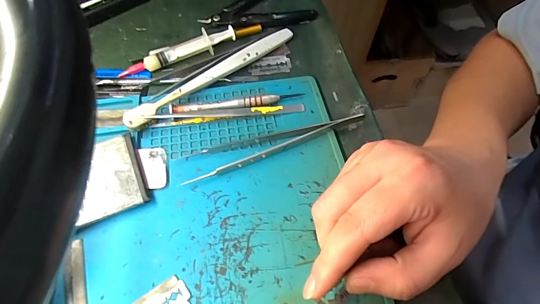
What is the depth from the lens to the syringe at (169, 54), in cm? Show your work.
Edges: (117, 77), (232, 28)
True size across the view ≈ 12.1 cm
Size in pixels = √((232 - 117)² + (77 - 28)²) = 125 px
Focal length ≈ 320 px
Distance from the camera = focal length · true size / size in pixels = 320 · 12.1 / 125 = 31.0 cm
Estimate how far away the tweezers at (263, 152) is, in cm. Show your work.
Edges: (186, 184), (364, 113)
True size across the view ≈ 15.3 cm
Size in pixels = √((364 - 186)² + (184 - 113)²) = 192 px
Distance from the camera = focal length · true size / size in pixels = 320 · 15.3 / 192 = 25.5 cm
